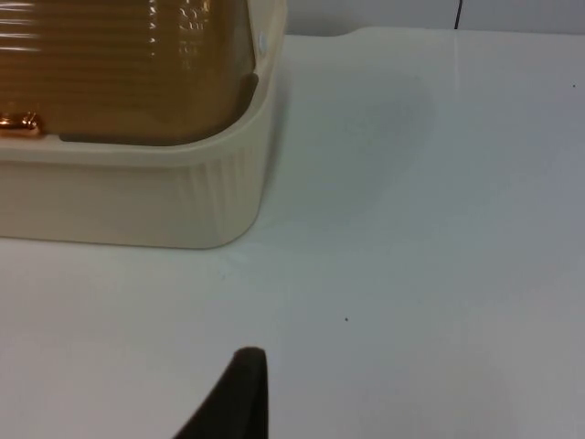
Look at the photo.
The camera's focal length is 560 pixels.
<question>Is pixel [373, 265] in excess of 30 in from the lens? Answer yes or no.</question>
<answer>No.</answer>
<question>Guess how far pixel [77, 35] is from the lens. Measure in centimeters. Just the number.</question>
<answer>37</answer>
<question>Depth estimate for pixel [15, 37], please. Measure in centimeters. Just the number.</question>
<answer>37</answer>
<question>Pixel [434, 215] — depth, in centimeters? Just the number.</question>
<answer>52</answer>
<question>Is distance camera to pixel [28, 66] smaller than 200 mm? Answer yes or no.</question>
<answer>No.</answer>
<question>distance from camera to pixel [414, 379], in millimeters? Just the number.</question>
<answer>414</answer>
